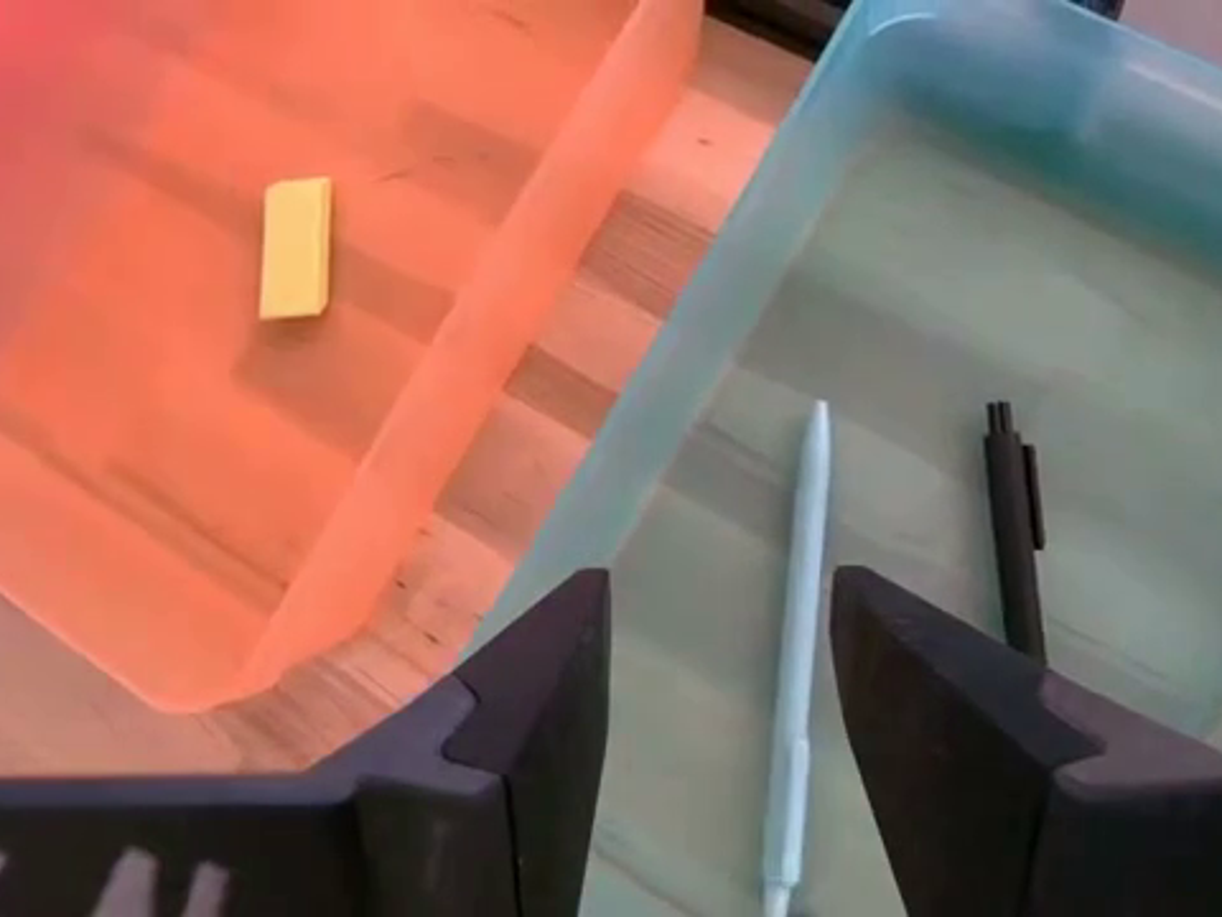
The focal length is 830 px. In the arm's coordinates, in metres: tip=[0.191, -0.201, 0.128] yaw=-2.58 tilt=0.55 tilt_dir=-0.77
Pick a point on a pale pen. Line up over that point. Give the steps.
Pale pen: at (798, 635)
Spot straight below the gripper: (759, 604)
Offset right in the image ≈ 0.011 m
Offset up in the image ≈ -0.009 m
Image right, in the arm's axes = (cos(yaw), sin(yaw)) = (cos(-2.58), sin(-2.58)) = (-0.846, -0.533)
Image up, in the arm's axes = (-sin(yaw), cos(yaw)) = (0.533, -0.846)
Move = offset right * image right + offset up * image up = 0.011 * (-0.846, -0.533) + (-0.009) * (0.533, -0.846) = (-0.014, 0.002) m
New position = tip + move = (0.191, -0.201) + (-0.014, 0.002) = (0.177, -0.199) m
Length of the move = sqrt((-0.014)^2 + 0.002^2) = 0.014 m
Lined up before moving (within 0.02 m)? 0.014 < 0.02, so yes
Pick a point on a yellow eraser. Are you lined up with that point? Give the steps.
Yellow eraser: at (299, 248)
Spot straight below the gripper: (759, 604)
Offset right in the image ≈ -0.146 m
Offset up in the image ≈ 0.115 m
Image right, in the arm's axes = (cos(yaw), sin(yaw)) = (cos(-2.58), sin(-2.58)) = (-0.846, -0.533)
Image up, in the arm's axes = (-sin(yaw), cos(yaw)) = (0.533, -0.846)
Move = offset right * image right + offset up * image up = -0.146 * (-0.846, -0.533) + 0.115 * (0.533, -0.846) = (0.185, -0.019) m
New position = tip + move = (0.191, -0.201) + (0.185, -0.019) = (0.376, -0.220) m
Length of the move = sqrt(0.185^2 + (-0.019)^2) = 0.186 m
Lined up (within 0.02 m)? 0.186 >= 0.02, so no
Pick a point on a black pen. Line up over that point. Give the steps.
Black pen: at (1009, 520)
Spot straight below the gripper: (759, 604)
Offset right in the image ≈ 0.071 m
Offset up in the image ≈ 0.023 m
Image right, in the arm's axes = (cos(yaw), sin(yaw)) = (cos(-2.58), sin(-2.58)) = (-0.846, -0.533)
Image up, in the arm's axes = (-sin(yaw), cos(yaw)) = (0.533, -0.846)
Move = offset right * image right + offset up * image up = 0.071 * (-0.846, -0.533) + 0.023 * (0.533, -0.846) = (-0.048, -0.057) m
New position = tip + move = (0.191, -0.201) + (-0.048, -0.057) = (0.143, -0.258) m
Length of the move = sqrt((-0.048)^2 + (-0.057)^2) = 0.075 m
Lined up before moving (within 0.02 m)? 0.075 >= 0.02, so no
